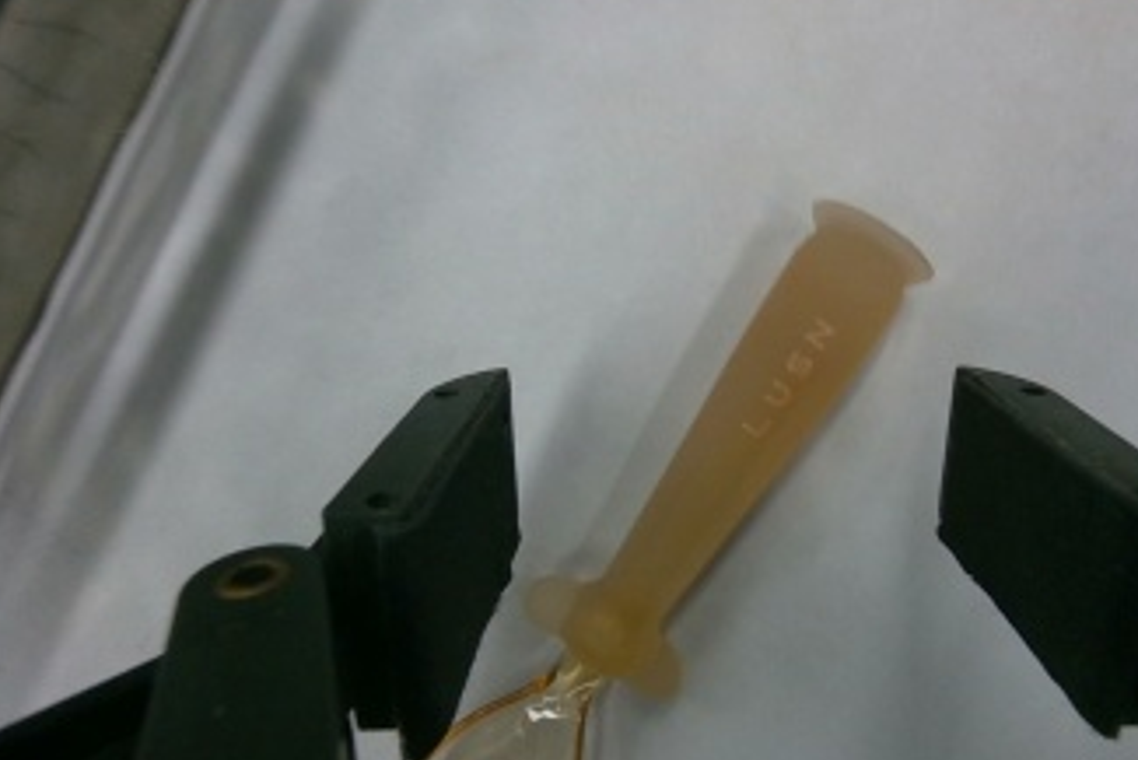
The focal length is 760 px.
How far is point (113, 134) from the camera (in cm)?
11.9
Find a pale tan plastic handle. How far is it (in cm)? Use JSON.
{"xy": [817, 323], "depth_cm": 12.0}
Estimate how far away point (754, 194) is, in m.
0.128
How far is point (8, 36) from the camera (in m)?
0.096
